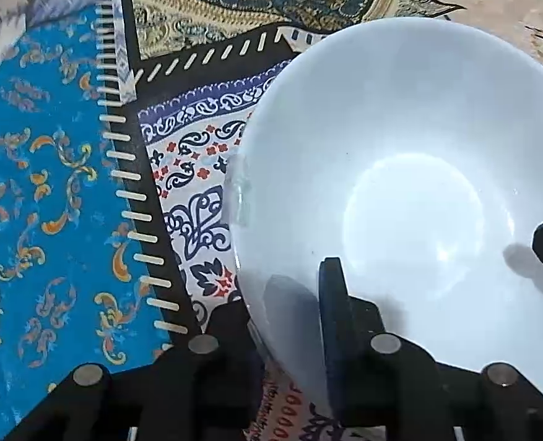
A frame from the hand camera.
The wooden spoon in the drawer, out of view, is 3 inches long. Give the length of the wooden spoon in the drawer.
3 inches

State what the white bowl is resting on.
A patchwork-patterned cloth

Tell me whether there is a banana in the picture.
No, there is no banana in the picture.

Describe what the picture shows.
A white bowl sits on a colourful patchwork-patterned cloth, with black gripper parts at the bottom of the view.

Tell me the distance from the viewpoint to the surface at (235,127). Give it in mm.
166

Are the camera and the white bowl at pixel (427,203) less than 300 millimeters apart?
yes

